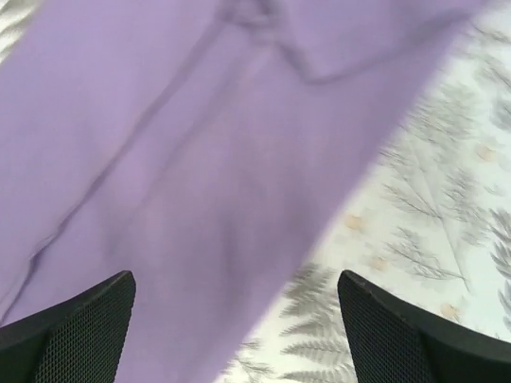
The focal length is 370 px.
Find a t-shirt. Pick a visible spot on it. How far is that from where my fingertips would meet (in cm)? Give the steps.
Where the fingertips would meet: at (235, 279), depth ≈ 14.9 cm
T-shirt: at (172, 142), depth ≈ 25.4 cm
Forward = object depth − fingertip depth = 25.4 − 14.9 = 10.5 cm
Right of the fingertips ≈ -4.4 cm
Down from the fingertips ≈ -8.0 cm
Total distance = √(forward² + right² + down²) = √(10.5² + (-4.4)² + (-8.0)²) = 13.9 cm
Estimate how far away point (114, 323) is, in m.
0.123
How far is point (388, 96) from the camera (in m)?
0.242
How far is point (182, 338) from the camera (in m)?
0.261
